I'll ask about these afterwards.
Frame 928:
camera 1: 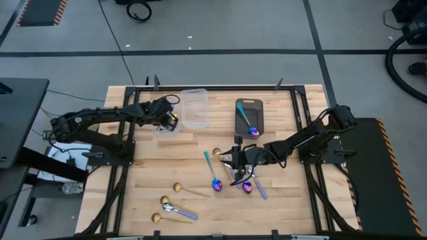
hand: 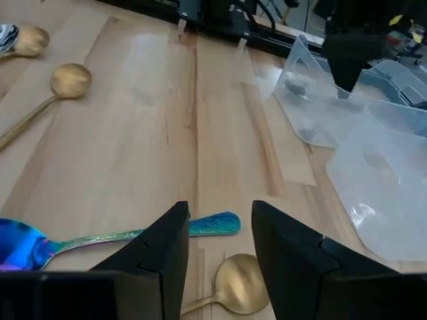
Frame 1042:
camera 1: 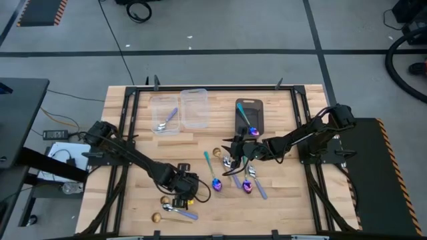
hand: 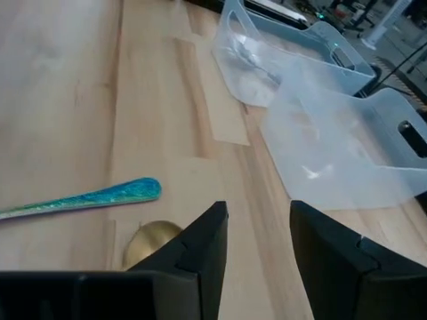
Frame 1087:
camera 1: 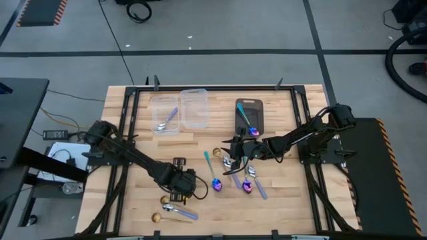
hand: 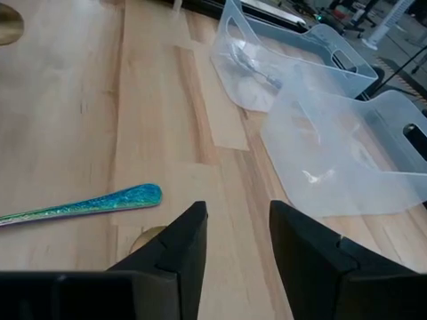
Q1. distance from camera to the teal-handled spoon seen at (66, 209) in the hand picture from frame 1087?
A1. Estimated at 7.4 in.

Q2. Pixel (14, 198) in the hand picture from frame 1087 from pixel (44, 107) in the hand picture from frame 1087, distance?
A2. It's about 3.5 in.

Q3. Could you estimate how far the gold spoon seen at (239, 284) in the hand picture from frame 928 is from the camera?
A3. 7.7 in.

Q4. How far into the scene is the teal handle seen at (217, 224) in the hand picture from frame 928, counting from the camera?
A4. Looks like 9.3 in.

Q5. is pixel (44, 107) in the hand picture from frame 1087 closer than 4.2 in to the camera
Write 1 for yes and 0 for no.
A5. 0

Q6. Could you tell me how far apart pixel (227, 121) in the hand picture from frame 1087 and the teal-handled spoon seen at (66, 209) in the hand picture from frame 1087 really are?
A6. I get 7.6 in.

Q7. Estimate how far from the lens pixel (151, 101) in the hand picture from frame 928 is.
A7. 12.7 in, roughly.

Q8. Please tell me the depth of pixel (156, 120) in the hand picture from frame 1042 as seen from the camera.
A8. 10.9 in or so.

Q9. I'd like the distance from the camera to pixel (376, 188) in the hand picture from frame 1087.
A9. The depth is 10.1 in.

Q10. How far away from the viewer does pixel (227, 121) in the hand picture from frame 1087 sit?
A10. Estimated at 12.8 in.

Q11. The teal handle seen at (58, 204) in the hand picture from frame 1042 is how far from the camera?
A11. Looks like 7.5 in.

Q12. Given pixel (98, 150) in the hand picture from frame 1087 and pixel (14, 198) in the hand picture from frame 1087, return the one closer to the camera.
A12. Pixel (14, 198) in the hand picture from frame 1087.

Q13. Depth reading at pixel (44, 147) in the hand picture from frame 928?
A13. 9.2 in from the camera.

